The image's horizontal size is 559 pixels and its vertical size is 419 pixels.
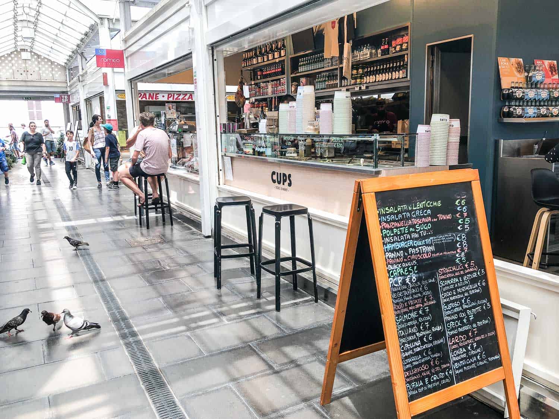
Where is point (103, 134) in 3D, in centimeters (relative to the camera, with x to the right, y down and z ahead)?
(-436, -185, 1135)

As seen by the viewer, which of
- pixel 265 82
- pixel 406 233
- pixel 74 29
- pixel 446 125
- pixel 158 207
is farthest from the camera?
pixel 74 29

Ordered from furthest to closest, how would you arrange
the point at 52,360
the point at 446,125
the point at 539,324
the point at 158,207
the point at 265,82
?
the point at 265,82
the point at 158,207
the point at 446,125
the point at 52,360
the point at 539,324

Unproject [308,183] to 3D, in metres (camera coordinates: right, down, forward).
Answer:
(0.28, -0.25, 4.39)

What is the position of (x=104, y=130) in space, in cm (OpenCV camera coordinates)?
(-443, -201, 1162)

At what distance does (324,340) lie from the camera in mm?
3092

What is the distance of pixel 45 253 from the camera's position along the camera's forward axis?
541 centimetres

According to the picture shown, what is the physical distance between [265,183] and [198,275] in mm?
1340

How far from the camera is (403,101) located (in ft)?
19.8

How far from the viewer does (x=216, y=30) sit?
5281 mm

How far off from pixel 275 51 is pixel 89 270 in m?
5.09

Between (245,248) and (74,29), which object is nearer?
(245,248)

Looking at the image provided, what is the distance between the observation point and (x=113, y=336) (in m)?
3.24

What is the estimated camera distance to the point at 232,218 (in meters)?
5.98

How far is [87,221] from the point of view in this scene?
7.12 meters

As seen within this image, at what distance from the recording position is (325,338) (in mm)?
3119

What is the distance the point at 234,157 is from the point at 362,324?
373 cm

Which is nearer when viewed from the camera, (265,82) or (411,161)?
(411,161)

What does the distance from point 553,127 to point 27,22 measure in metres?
19.4

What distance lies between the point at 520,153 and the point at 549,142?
389 millimetres

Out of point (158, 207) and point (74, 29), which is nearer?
point (158, 207)

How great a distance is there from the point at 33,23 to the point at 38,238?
50.7 feet

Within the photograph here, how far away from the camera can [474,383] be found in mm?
2080
